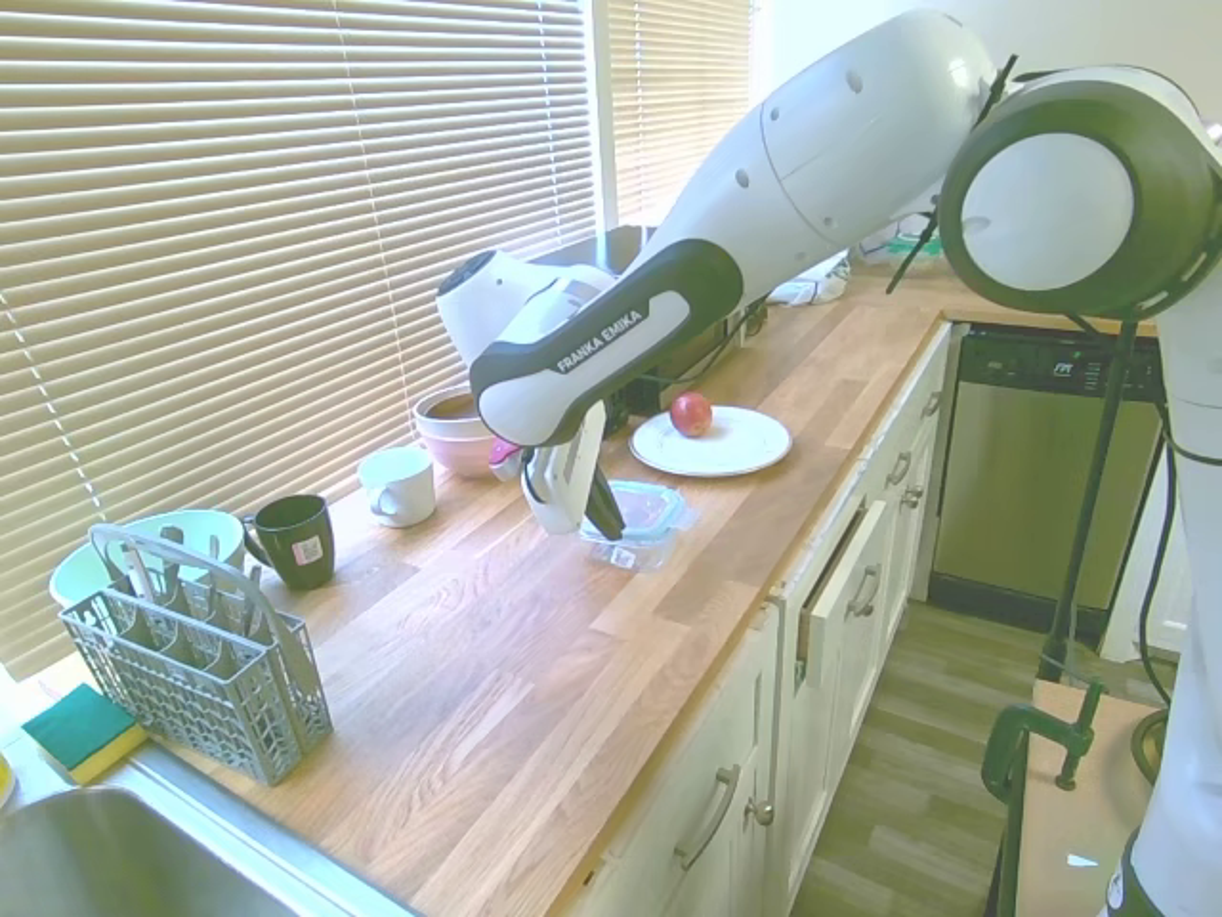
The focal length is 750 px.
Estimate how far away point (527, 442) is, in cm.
60.5
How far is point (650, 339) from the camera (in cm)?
51.4
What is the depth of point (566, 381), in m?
0.56
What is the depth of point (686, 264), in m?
0.47
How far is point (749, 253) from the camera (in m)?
0.48
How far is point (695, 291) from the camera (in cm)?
48.2
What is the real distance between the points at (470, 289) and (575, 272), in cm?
9.2
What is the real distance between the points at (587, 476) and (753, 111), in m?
0.41
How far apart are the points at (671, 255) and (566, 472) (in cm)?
31.5
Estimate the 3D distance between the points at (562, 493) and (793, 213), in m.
0.36
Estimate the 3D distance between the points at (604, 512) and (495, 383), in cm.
29.6
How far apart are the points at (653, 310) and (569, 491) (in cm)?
28.3
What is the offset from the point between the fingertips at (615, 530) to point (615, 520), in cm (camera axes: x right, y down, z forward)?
0.0, -1.3, -2.3
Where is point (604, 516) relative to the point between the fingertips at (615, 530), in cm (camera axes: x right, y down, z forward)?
-1.3, -1.8, -3.0
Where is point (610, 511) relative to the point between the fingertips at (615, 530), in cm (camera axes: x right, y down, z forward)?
-0.7, -2.4, -3.2
